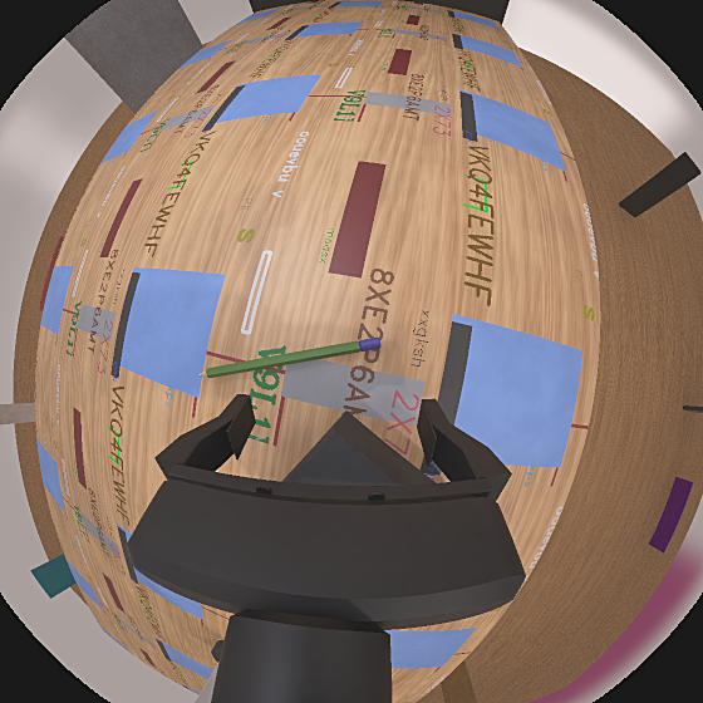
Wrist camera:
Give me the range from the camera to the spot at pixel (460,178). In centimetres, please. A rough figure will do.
18
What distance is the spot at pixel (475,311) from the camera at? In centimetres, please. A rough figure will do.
17
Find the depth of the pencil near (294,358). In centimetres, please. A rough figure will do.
17
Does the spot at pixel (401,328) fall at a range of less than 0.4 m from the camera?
Yes.
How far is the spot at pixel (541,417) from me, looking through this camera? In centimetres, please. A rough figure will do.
16
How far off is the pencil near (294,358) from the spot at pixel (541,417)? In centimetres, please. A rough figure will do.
19
